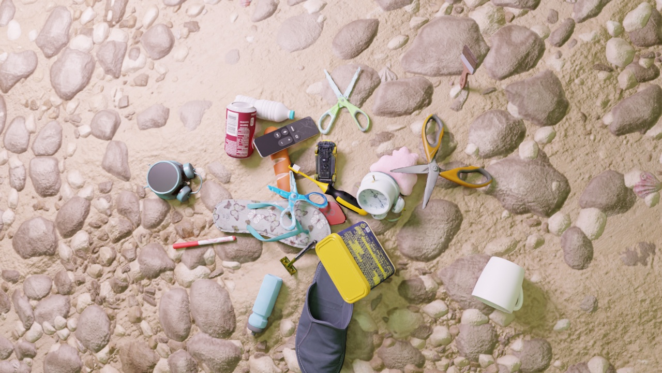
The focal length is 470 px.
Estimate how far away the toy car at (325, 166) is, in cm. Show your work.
Opposite edges: (330, 141), (329, 186)
True size across the view ≈ 9.9 cm
Size in the image = √((330 - 329)² + (186 - 141)²) = 45 px
Depth = focal length × true size / size in the image = 470 × 9.9 / 45 = 103.4 cm
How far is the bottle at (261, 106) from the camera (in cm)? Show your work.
Opposite edges: (233, 100), (294, 113)
True size across the view ≈ 13.8 cm
Size in the image = √((294 - 233)² + (113 - 100)²) = 62 px
Depth = focal length × true size / size in the image = 470 × 13.8 / 62 = 104.6 cm
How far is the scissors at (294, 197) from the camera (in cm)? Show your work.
Opposite edges: (280, 224), (325, 195)
True size across the view ≈ 11.2 cm
Size in the image = √((325 - 280)² + (224 - 195)²) = 54 px
Depth = focal length × true size / size in the image = 470 × 11.2 / 54 = 97.5 cm
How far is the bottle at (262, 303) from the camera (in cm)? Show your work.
Opposite edges: (275, 275), (254, 334)
True size across the view ≈ 13.2 cm
Size in the image = √((275 - 254)² + (334 - 275)²) = 63 px
Depth = focal length × true size / size in the image = 470 × 13.2 / 63 = 98.5 cm
